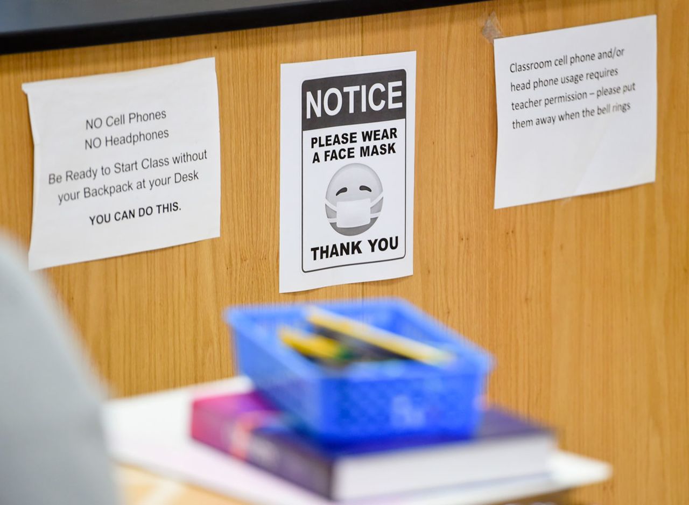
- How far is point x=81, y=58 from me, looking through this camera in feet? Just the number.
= 6.4
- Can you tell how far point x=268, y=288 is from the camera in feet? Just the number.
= 7.1
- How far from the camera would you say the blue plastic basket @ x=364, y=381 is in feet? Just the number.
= 4.7
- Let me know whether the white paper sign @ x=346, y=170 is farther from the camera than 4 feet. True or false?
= True.
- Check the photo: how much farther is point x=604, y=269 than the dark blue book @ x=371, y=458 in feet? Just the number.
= 3.4
